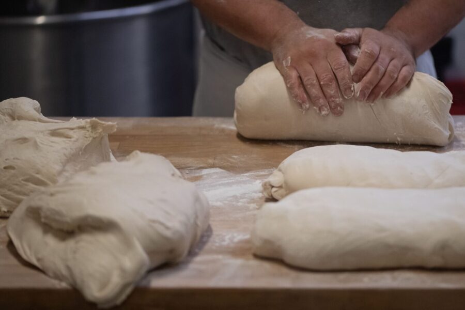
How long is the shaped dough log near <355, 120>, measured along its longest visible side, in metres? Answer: 0.40 metres
